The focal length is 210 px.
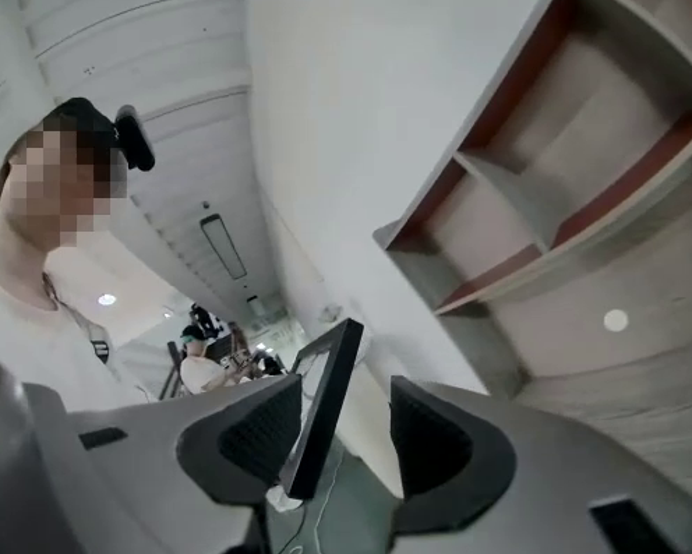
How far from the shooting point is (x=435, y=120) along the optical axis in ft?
1.34

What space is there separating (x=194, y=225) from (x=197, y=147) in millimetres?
860

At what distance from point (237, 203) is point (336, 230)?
1.56 metres

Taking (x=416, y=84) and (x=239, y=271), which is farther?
(x=239, y=271)

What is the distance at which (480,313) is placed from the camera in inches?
22.09

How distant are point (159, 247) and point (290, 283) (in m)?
1.69

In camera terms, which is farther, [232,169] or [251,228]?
[251,228]

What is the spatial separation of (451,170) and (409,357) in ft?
3.22

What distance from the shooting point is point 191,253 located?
7.095 ft

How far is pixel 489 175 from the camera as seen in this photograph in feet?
1.02

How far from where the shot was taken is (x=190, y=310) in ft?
14.66

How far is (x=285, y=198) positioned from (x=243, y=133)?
74.5 cm

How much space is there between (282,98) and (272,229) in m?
1.57

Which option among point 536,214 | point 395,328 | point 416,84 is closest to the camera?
point 536,214

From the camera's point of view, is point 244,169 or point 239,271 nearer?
point 244,169

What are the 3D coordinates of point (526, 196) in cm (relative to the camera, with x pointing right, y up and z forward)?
(36.2, 16.1, 33.3)

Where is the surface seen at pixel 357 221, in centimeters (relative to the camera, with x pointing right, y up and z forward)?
(5.2, 24.5, 90.5)

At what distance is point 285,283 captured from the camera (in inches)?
131.58

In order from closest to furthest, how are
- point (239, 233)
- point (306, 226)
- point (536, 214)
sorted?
point (536, 214) → point (306, 226) → point (239, 233)

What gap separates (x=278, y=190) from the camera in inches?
62.14

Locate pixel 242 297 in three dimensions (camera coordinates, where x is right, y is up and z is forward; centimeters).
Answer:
(-192.0, -39.1, 365.9)

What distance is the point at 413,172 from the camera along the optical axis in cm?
54.7

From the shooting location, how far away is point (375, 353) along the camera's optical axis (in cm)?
148.7
